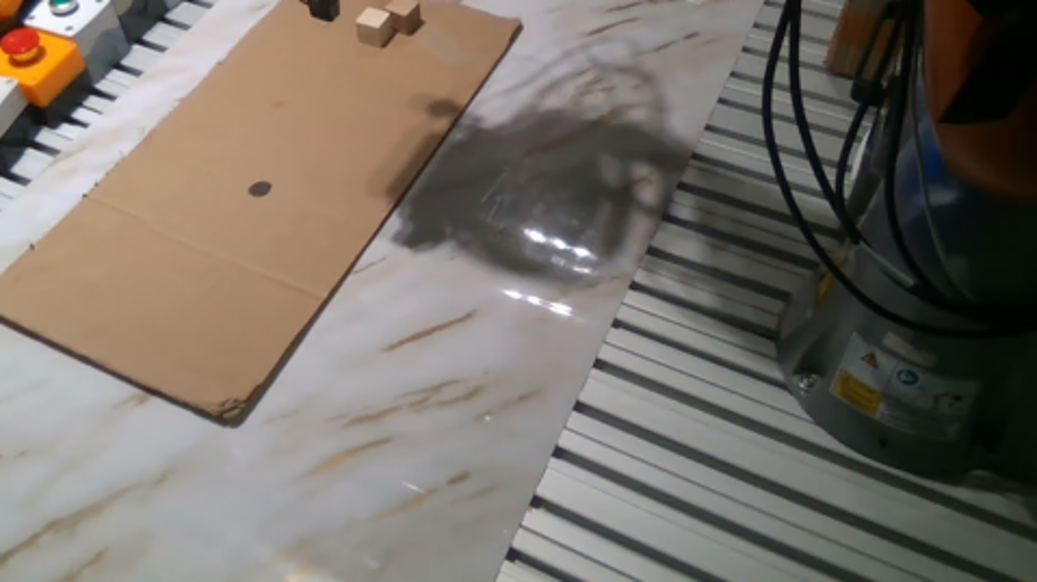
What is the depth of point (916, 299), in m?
0.671
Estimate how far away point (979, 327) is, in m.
0.663
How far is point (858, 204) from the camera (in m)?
0.714
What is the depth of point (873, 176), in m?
0.709
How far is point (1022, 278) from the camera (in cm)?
65.2
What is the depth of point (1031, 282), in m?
0.652
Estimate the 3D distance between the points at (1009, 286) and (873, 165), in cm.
12.1
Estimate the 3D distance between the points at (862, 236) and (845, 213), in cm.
3.0
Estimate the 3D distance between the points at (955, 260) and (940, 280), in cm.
1.6
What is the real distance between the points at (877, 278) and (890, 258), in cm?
1.7
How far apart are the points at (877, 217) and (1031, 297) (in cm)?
10.7
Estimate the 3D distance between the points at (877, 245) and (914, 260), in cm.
2.7
